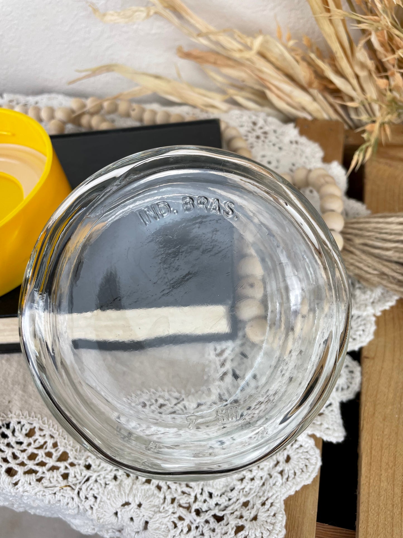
Question: How far is the clear glass jar @ <186, 313> located from the spot at <254, 302>? Report lengths in cm.
Answer: As the crow flies, the clear glass jar @ <186, 313> to the spot at <254, 302> is 2.1 cm.

Question: Give an estimate of the distance between the spot at <391, 308> and the spot at <6, 136>. Report lengths in cm.
Answer: As the crow flies, the spot at <391, 308> to the spot at <6, 136> is 14.6 cm.

Question: Which is closer to the camera if you compare the spot at <254, 302> and the spot at <391, 308>?
Answer: Checking the spot at <254, 302> against the spot at <391, 308>, the one with less depth is the spot at <254, 302>.

Question: What's the z-distance of the clear glass jar @ <186, 313> from the camera? Report lengths in cm.
Answer: The scene depth at the clear glass jar @ <186, 313> is 18.1 cm.

Question: Is the spot at <6, 136> at a shallower depth than the spot at <299, 284>?
Answer: No

